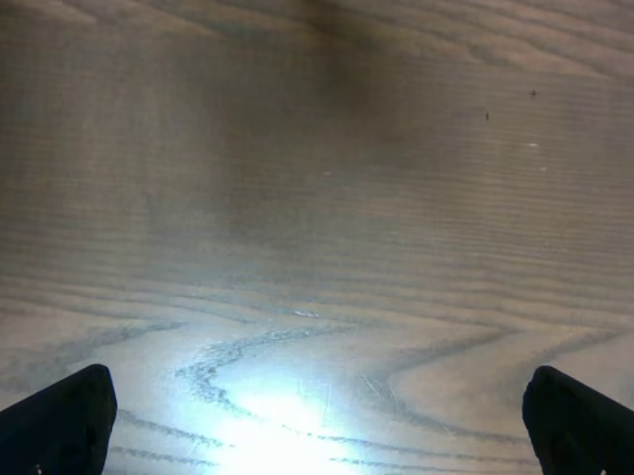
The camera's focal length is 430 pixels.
1. Which of the surface at column 108, row 383 and the surface at column 320, row 396 is at the front, depth-wise?
1: the surface at column 108, row 383 2: the surface at column 320, row 396
1
2. Give the depth of the surface at column 521, row 288 relative to the camera.
1: 0.296 m 2: 0.181 m 3: 0.068 m 4: 0.111 m
1
3. Give me the direct distance from the surface at column 320, row 396 to the surface at column 243, row 317.
1: 0.072 m 2: 0.167 m 3: 0.110 m 4: 0.047 m
1
4. What's the z-distance of the surface at column 468, row 65 from the camera?
1: 0.155 m 2: 0.082 m 3: 0.044 m 4: 0.292 m
4
5. I want to know how far the surface at column 521, row 288 is from the surface at column 468, row 65.
1: 0.299 m 2: 0.565 m 3: 0.158 m
3
6. What distance is the surface at column 243, row 317 from the camera at?
1: 0.562 m 2: 0.273 m 3: 0.132 m
2
